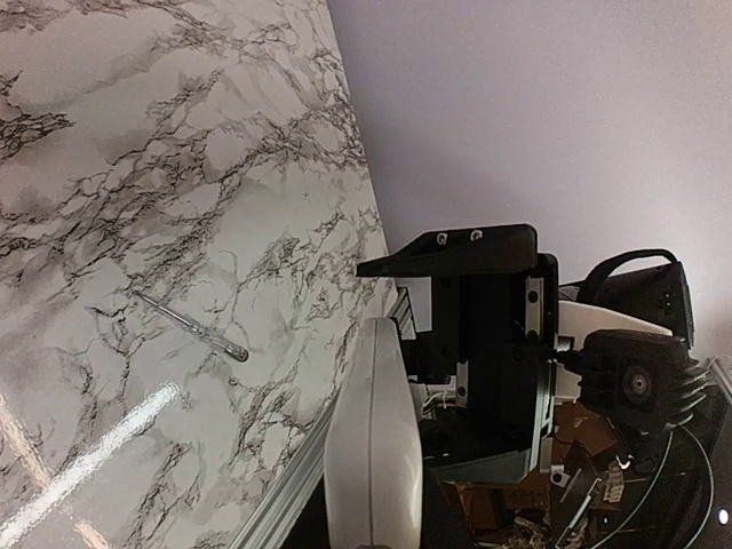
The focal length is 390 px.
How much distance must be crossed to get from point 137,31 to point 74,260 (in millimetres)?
210

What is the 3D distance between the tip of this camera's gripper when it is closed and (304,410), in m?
0.376

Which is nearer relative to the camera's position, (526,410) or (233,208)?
(526,410)

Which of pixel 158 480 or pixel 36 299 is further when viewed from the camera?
pixel 158 480

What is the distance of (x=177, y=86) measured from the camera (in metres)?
0.295

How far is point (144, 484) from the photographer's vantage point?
0.755ft

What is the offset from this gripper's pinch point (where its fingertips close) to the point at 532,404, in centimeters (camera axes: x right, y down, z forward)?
(7.6, 0.6, 7.7)

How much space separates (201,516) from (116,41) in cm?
41.0

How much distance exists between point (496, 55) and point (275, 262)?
1.793ft

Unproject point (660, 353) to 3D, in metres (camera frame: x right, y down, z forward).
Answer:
(0.104, 0.026, 0.112)

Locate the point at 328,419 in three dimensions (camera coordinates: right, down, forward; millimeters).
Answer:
(-60, 183, 495)

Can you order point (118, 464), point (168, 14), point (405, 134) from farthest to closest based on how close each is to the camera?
point (405, 134) → point (168, 14) → point (118, 464)

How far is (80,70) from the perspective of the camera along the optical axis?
201mm

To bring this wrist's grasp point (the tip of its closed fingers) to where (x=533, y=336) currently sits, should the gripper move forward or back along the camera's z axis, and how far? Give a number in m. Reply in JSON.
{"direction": "forward", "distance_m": 0.084}

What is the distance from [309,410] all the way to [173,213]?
0.284m

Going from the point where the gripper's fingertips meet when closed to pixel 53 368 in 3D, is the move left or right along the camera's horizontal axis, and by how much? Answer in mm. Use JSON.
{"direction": "left", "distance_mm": 205}

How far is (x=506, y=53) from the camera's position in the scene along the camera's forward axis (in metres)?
0.591

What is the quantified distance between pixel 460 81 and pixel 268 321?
0.551 m

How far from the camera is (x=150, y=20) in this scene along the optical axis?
0.256 meters

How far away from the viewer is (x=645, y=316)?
18.4 centimetres

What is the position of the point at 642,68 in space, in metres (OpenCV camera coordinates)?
(0.491, -0.392, 0.511)

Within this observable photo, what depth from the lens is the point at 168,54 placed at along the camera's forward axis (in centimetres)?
28.2

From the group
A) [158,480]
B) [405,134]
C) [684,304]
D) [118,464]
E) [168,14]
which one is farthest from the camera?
[405,134]

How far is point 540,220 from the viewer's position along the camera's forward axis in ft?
2.256

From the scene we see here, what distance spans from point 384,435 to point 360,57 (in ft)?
2.534

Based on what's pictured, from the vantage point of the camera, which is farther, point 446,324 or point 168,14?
point 168,14

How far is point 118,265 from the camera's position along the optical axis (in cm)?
24.0
